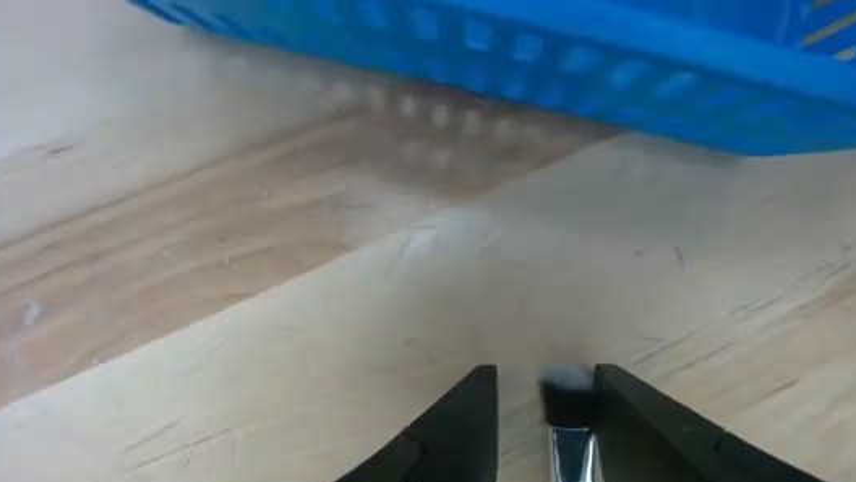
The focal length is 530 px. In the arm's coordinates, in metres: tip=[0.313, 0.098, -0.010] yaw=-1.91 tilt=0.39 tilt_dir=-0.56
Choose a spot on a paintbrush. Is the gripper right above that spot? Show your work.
Paintbrush: at (569, 471)
Spot straight below the gripper: (551, 387)
Error right in the picture ≈ 0.004 m
Error up in the picture ≈ -0.018 m
Picture right, in the arm's axes = (cos(yaw), sin(yaw)) = (cos(-1.91), sin(-1.91)) = (-0.333, -0.943)
Picture up, in the arm's axes = (-sin(yaw), cos(yaw)) = (0.943, -0.333)
Move = error right × picture right + error up × picture up = 0.004 × (-0.333, -0.943) + (-0.018) × (0.943, -0.333) = (-0.018, 0.002) m
Target = tip + move = (0.313, 0.098) + (-0.018, 0.002) = (0.295, 0.100) m
Length of the move = √((-0.018)² + 0.002²) = 0.018 m
Lined up (within 0.02 m)? 0.018 < 0.02, so yes
